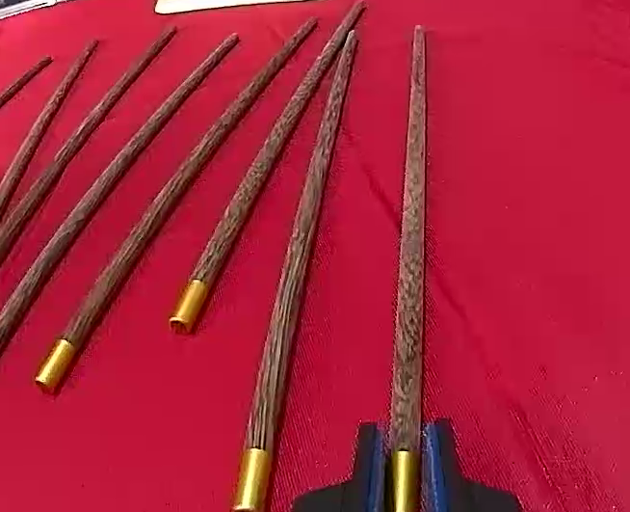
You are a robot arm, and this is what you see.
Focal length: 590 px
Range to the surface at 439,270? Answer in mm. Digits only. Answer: 170
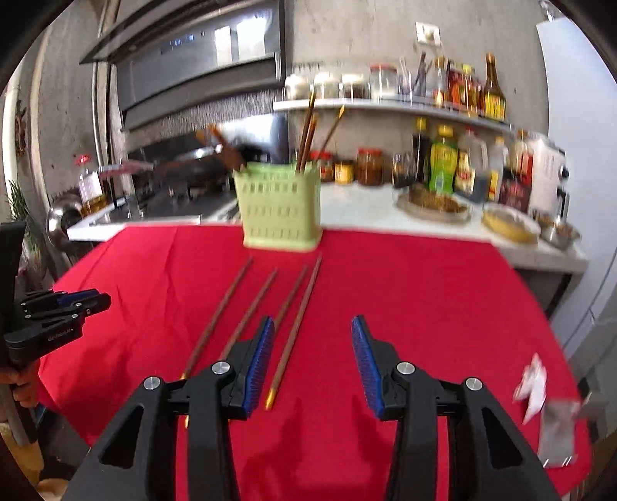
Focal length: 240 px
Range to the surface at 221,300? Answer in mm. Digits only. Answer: 304
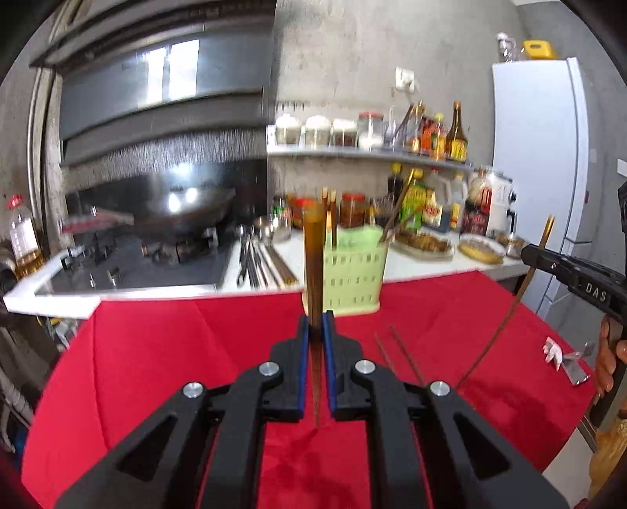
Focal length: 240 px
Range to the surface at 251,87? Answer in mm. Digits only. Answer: 600
